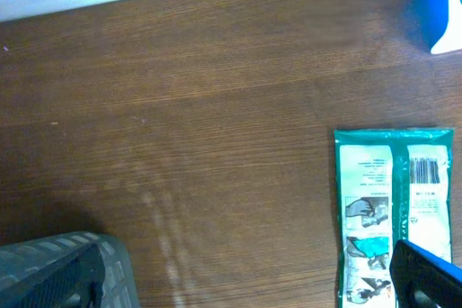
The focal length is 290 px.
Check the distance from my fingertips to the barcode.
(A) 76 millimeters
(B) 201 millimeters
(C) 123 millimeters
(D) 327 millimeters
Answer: D
